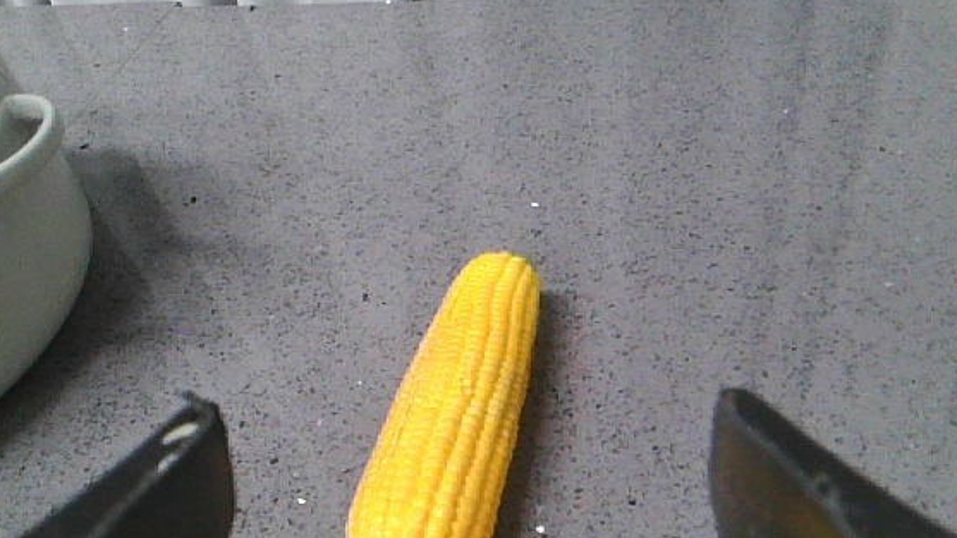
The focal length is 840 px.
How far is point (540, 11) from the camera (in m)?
0.634
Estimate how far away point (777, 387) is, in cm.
35.6
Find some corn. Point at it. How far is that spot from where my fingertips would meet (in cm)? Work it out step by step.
Where the fingertips would meet: at (468, 452), depth ≈ 11.7 cm
Corn: at (449, 423), depth ≈ 30.5 cm
Ahead = object depth − fingertip depth = 30.5 − 11.7 = 18.8 cm
Right of the fingertips ≈ -0.6 cm
Down from the fingertips ≈ 4.0 cm
Total distance = √(ahead² + right² + down²) = √(18.8² + (-0.6)² + 4.0²) = 19.2 cm
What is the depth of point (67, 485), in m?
0.362
